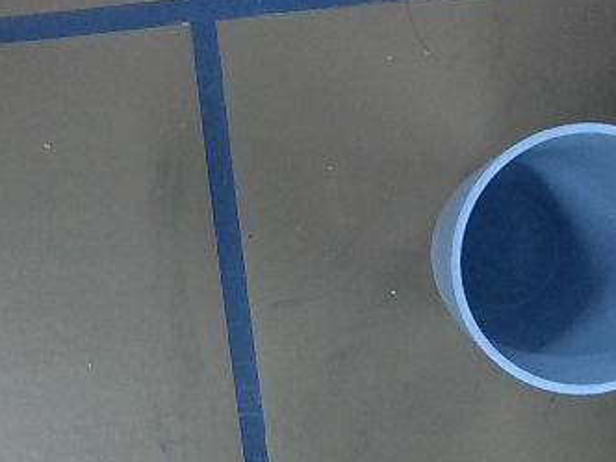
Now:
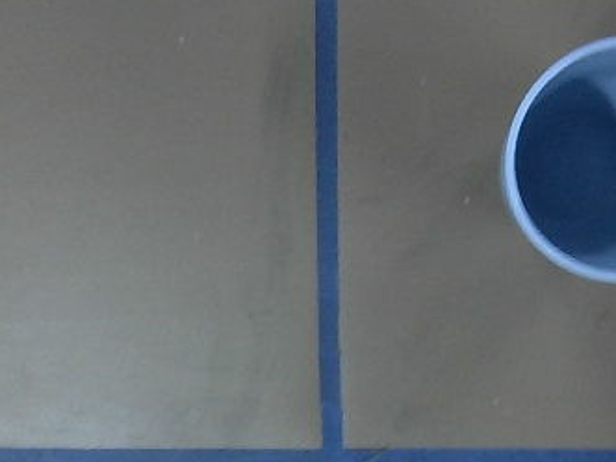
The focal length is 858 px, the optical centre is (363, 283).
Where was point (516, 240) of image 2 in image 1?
[453, 332]
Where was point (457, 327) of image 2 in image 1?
[398, 432]
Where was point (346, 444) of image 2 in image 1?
out of view
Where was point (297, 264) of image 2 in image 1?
[212, 383]
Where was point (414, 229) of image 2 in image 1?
[340, 329]
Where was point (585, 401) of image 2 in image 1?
out of view
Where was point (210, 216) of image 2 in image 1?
[105, 340]
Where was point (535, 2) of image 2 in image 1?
[444, 72]
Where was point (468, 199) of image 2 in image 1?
[395, 291]
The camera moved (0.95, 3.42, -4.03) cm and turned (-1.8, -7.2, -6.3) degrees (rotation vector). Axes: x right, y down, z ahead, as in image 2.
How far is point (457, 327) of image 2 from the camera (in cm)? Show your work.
In image 1: (398, 432)
Lens distortion: small
Without the rotation = (398, 432) rotated by (1.8, 7.2, 6.3) degrees = (491, 415)
Disparity in y = 415 - 327 = 88 px
Pixels from centre = 415 - 283 = 132 px
Depth = (focal length * move down - pixels from centre * move ahead) / disparity = (858 * 3.42 - 132 * (-4.03)) / 88 = (2934.36 - (-531.96)) / 88 = 3466.32 / 88 = 39.4 cm
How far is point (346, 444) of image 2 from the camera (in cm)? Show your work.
In image 1: out of view, so can't triangulate
Depth by eye: about 40.1 cm
